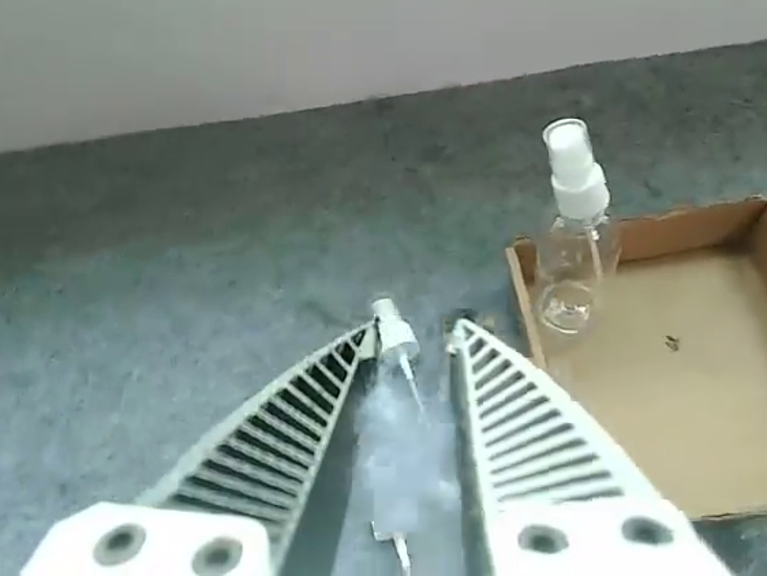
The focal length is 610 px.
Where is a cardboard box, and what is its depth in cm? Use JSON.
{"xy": [703, 363], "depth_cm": 34.5}
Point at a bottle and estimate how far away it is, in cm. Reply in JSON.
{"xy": [579, 251], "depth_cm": 30.1}
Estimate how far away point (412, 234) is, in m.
0.42
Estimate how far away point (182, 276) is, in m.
0.43
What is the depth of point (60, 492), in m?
0.36
